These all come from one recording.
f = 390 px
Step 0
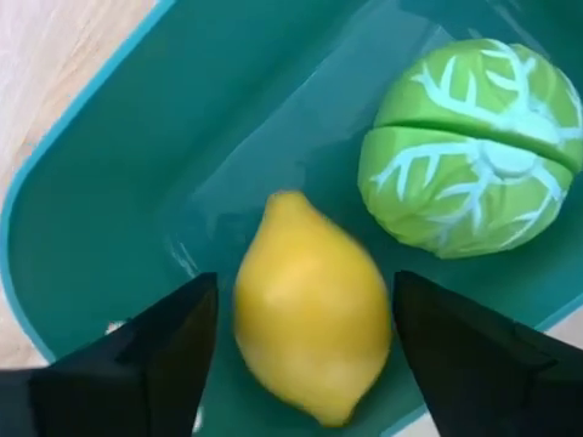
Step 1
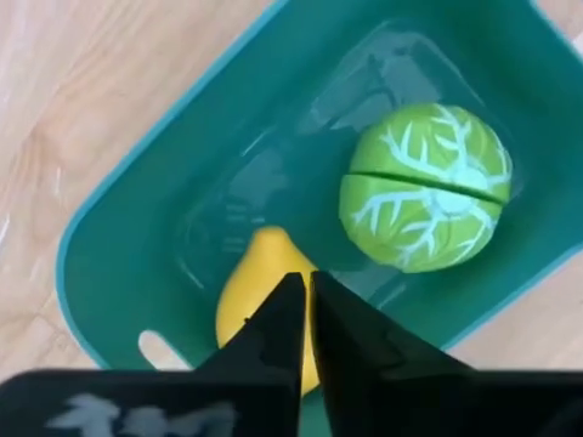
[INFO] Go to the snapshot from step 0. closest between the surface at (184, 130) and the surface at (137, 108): surface at (137, 108)
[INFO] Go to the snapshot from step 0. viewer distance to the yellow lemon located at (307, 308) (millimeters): 92
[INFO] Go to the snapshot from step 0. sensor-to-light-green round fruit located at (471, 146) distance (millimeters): 82
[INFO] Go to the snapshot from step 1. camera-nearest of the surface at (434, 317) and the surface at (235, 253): surface at (434, 317)
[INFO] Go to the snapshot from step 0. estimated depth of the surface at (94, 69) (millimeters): 139
